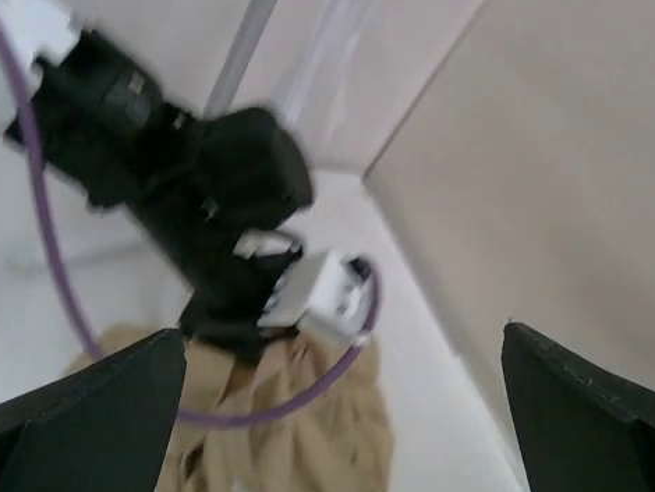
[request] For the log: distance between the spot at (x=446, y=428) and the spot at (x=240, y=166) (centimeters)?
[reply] 51.1
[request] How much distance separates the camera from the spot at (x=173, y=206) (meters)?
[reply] 0.374
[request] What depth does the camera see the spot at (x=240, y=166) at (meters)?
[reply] 0.344
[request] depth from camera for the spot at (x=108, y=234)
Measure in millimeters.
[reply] 663
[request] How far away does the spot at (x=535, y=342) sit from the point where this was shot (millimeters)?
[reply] 120
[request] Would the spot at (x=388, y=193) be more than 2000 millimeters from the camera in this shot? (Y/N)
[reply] N.
